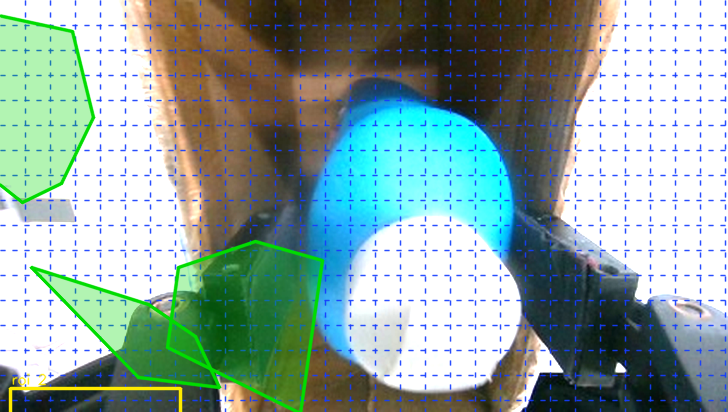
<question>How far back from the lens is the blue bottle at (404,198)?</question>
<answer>roughly 2.7 inches</answer>
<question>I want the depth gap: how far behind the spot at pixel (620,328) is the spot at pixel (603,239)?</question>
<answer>roughly 8.4 inches</answer>
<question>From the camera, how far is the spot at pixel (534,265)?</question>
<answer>roughly 3.1 inches</answer>
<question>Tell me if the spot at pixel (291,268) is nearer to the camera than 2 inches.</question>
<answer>no</answer>
